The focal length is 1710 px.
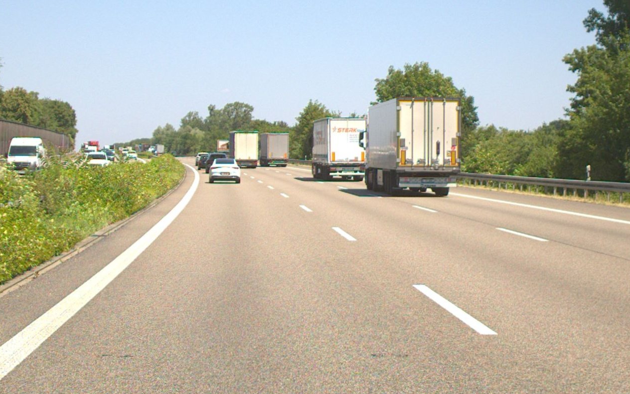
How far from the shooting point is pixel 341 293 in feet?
65.7

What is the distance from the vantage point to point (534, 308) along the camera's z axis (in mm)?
18144

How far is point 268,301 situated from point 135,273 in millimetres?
4936

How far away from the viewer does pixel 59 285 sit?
21.1 m

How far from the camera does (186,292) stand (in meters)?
20.2

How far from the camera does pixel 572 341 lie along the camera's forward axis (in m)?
14.8

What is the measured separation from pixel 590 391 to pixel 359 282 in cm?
1008

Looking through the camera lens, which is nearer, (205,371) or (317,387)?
(317,387)

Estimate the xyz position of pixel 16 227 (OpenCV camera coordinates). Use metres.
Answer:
(-4.55, 0.45, 25.97)

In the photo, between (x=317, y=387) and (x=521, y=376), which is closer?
(x=317, y=387)

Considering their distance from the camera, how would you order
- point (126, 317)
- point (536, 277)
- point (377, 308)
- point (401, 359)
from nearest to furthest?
point (401, 359), point (126, 317), point (377, 308), point (536, 277)

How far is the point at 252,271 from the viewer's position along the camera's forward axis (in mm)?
23792

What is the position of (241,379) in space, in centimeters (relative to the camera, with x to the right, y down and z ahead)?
(-52, 128, 1212)

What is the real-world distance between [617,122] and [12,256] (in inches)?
2107

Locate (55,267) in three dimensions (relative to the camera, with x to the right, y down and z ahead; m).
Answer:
(-3.77, 1.02, 24.76)

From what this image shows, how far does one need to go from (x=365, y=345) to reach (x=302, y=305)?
150 inches

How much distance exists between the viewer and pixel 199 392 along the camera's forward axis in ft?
37.5

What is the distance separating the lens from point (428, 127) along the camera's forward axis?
67.8 metres

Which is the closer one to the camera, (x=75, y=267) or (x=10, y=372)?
(x=10, y=372)

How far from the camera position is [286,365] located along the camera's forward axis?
42.5ft

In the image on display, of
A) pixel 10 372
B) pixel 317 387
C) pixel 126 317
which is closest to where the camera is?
pixel 317 387

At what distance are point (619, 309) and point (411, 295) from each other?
265cm

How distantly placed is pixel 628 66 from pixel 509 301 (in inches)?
2130
